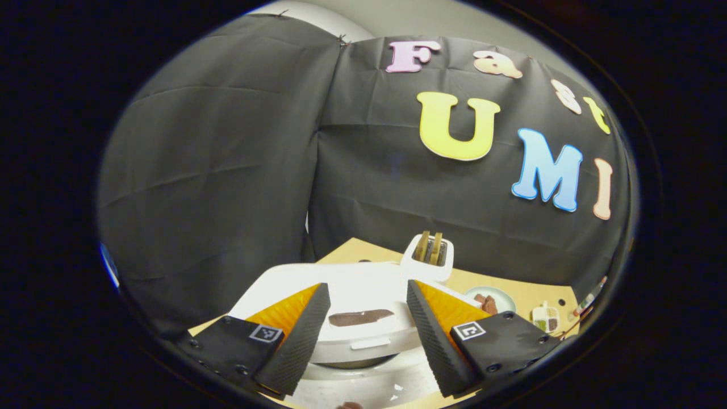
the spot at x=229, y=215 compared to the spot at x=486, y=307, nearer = spot at x=486, y=307
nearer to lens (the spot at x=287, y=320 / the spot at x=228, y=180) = spot at x=287, y=320
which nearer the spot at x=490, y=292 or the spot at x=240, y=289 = spot at x=490, y=292
